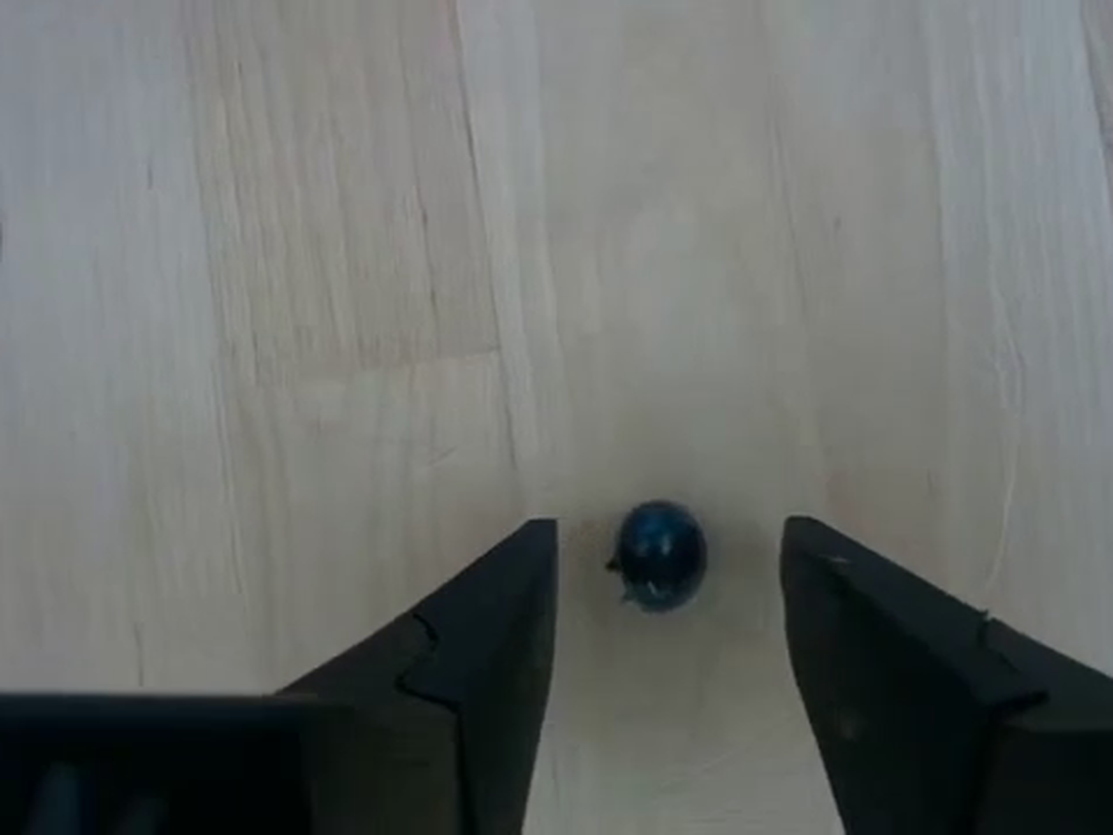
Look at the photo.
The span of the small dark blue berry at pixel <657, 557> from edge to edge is 1.4 centimetres.
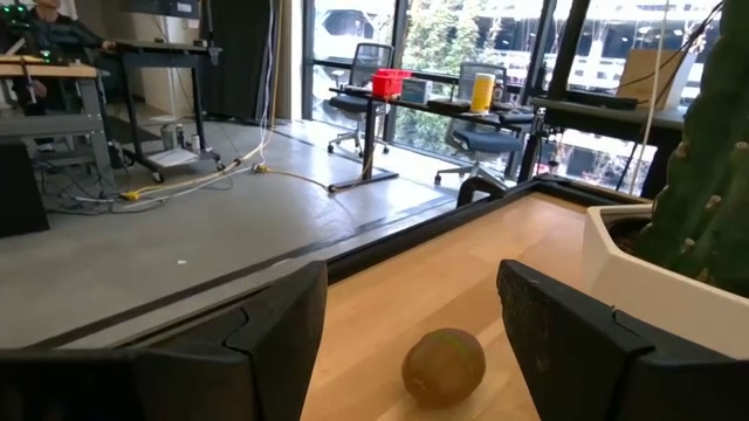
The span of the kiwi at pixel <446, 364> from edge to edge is 6.3 centimetres.
